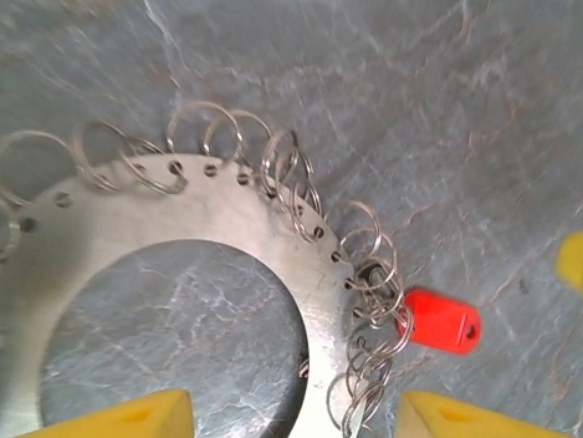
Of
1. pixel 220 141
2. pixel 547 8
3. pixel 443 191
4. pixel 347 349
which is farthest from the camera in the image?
pixel 547 8

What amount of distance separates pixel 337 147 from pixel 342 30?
44mm

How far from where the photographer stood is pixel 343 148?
0.610 feet

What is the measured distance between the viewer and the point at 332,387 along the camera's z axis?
0.180 meters

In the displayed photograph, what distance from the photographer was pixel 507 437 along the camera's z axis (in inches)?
2.80

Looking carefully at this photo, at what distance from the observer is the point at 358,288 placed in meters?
0.189

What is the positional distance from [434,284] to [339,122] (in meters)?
0.080

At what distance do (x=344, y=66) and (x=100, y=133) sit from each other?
0.093 metres

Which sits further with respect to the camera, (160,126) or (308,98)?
(308,98)

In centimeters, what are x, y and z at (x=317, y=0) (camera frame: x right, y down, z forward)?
(1.0, -8.0, 18.0)

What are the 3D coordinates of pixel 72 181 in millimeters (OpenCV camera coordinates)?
(-64, -11, 142)

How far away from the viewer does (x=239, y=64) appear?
0.166m

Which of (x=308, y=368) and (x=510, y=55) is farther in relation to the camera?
(x=510, y=55)

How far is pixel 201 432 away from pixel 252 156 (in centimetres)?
9.4

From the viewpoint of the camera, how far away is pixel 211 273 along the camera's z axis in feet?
0.531

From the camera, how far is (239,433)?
166mm

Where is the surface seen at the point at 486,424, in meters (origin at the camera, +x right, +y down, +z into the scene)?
(0.030, 0.032, 0.075)

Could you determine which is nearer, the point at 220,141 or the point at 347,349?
the point at 220,141

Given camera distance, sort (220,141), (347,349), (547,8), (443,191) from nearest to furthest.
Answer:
(220,141)
(347,349)
(443,191)
(547,8)

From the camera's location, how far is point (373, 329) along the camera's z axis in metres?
0.193

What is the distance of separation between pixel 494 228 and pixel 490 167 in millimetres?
28

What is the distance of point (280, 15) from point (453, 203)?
10.6 cm

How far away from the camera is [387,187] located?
19.6cm
